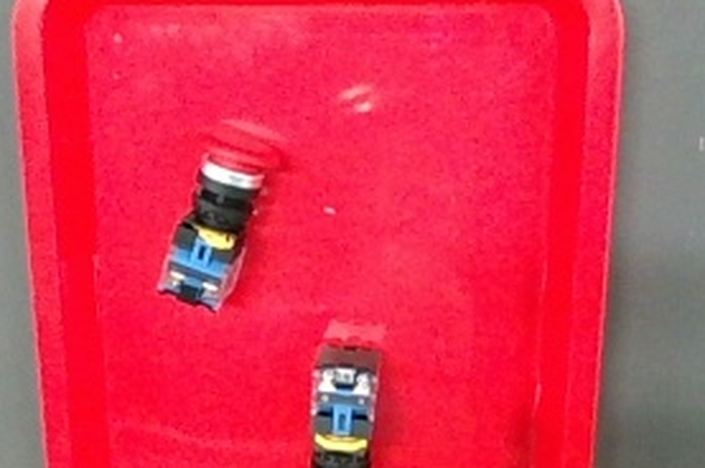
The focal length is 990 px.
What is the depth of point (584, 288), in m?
0.442
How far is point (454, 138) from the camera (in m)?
0.450
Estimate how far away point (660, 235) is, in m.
0.450
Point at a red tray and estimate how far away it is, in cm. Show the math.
Position in the image: (433, 85)
Edge pixels: (34, 296), (604, 296)
Size in the image = 604 − 34 = 570 px
True size ≈ 26.8 cm
Distance from the camera = focal length × true size ÷ size in the image = 990 × 26.8 ÷ 570 = 46.5 cm
